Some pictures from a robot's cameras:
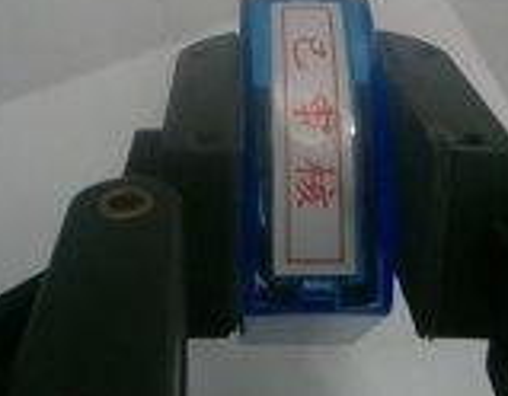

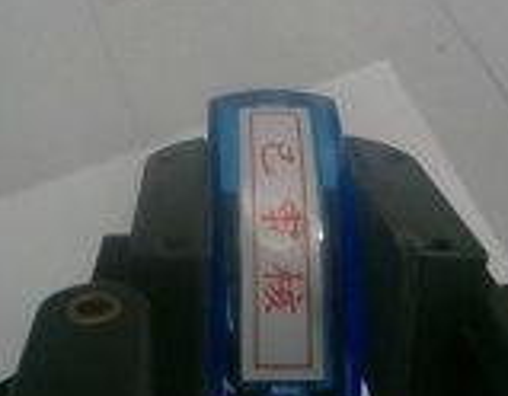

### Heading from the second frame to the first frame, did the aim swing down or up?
down

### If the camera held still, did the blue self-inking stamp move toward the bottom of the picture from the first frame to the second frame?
yes

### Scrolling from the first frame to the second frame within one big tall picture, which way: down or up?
up

